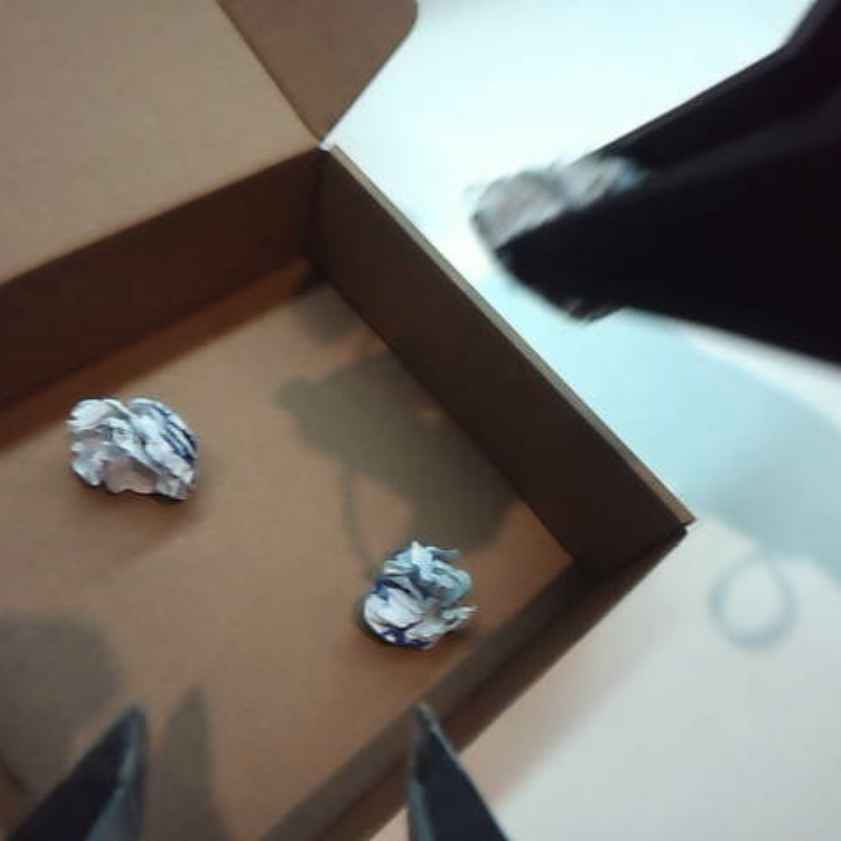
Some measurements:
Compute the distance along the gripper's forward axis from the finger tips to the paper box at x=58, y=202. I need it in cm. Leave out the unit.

20.1

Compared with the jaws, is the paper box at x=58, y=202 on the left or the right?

left

